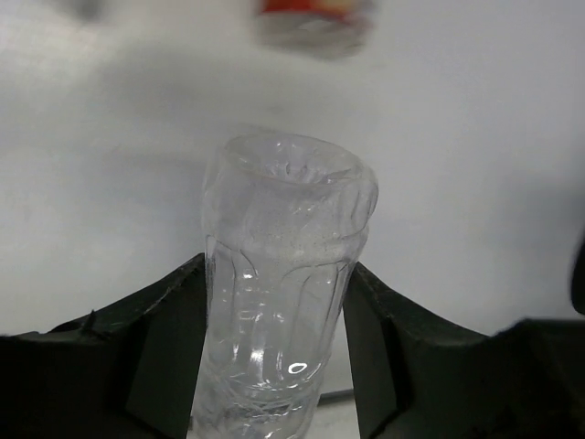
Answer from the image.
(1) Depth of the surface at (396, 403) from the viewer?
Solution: Roughly 7.0 cm from the viewpoint.
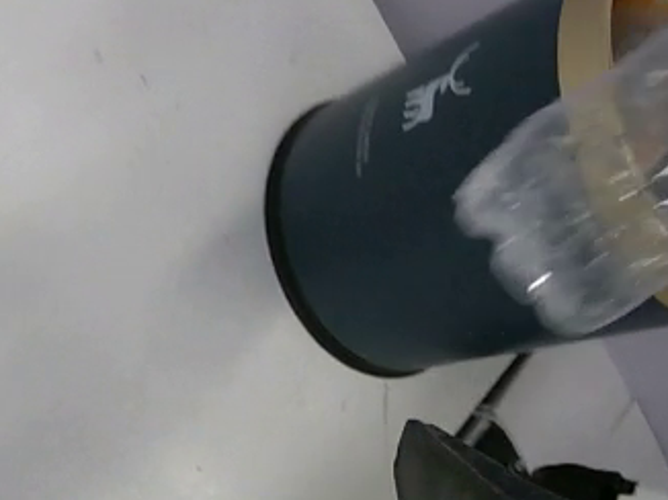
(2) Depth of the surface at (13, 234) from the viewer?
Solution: Roughly 46.1 cm from the viewpoint.
